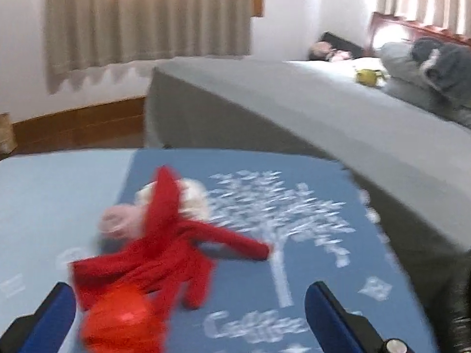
Would a 50 millimetres slot accommodate the pink cloth at [120, 222] widthwise?
[a] Yes [b] No
[a]
